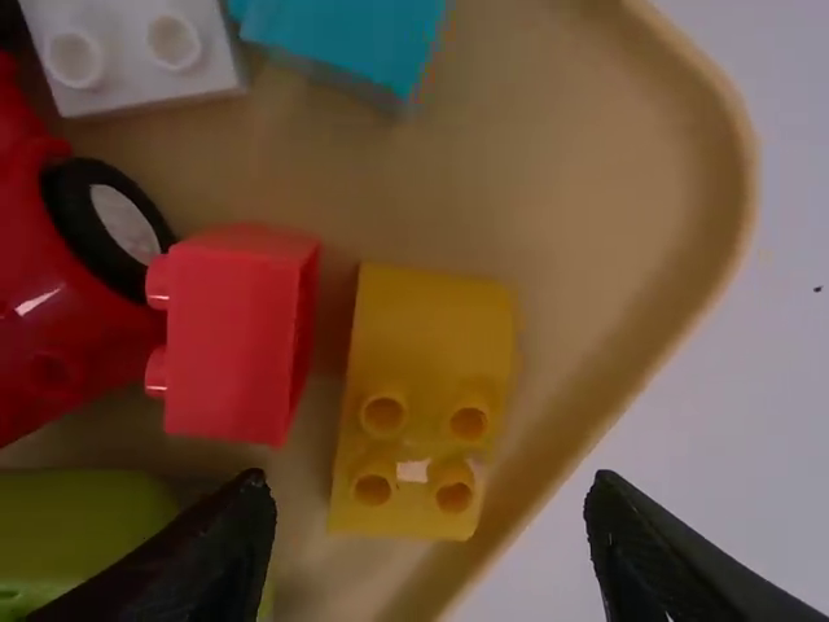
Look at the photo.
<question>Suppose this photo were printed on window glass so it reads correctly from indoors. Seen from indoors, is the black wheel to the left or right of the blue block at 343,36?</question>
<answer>left</answer>
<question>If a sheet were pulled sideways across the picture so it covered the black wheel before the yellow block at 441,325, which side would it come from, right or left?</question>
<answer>left</answer>
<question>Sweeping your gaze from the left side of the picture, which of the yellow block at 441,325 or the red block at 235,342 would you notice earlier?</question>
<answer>the red block</answer>
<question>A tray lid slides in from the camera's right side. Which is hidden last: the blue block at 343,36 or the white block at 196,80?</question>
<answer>the white block</answer>
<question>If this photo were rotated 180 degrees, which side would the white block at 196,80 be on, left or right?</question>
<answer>right</answer>
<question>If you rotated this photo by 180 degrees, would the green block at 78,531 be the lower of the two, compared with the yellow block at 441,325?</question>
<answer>no</answer>
